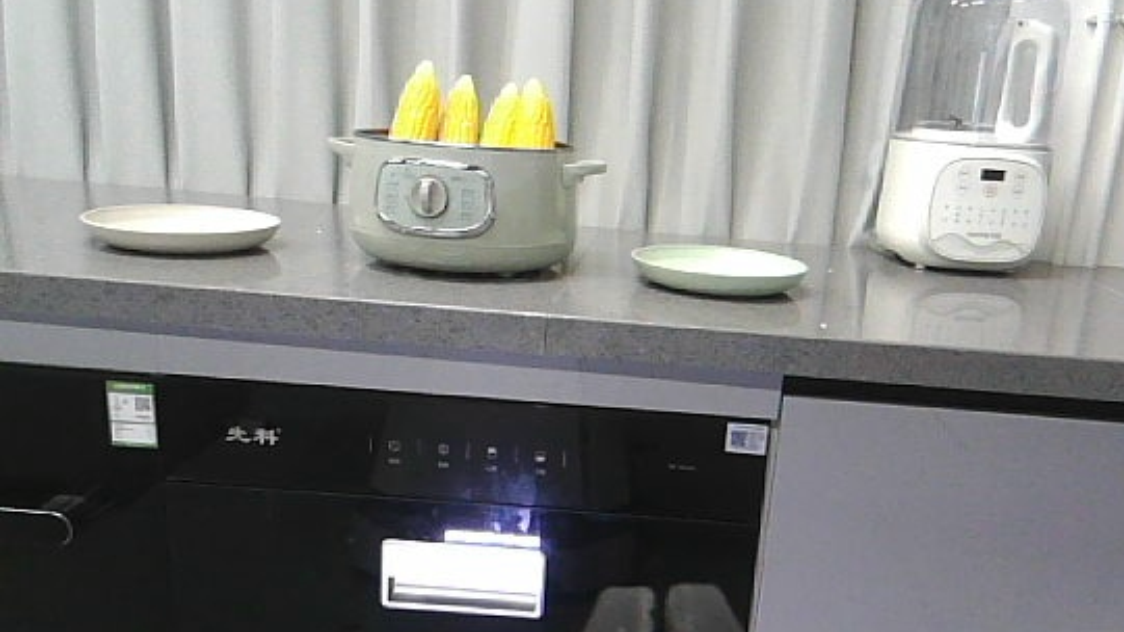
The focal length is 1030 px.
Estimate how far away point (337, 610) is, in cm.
106.0
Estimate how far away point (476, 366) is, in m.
0.975
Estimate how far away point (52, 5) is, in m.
1.491
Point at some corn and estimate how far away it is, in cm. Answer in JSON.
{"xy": [418, 115], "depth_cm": 115.3}
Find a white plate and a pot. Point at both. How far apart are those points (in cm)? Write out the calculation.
White plate: pixel (751, 281), depth ≈ 106.7 cm
Pot: pixel (449, 208), depth ≈ 102.5 cm
Offset in the image plane ≈ 31.1 cm
Depth offset = 106.7 − 102.5 = 4.2 cm
Total distance = √(offset in the image plane² + depth offset²) = √(31.1² + 4.2²) = 31.4 cm
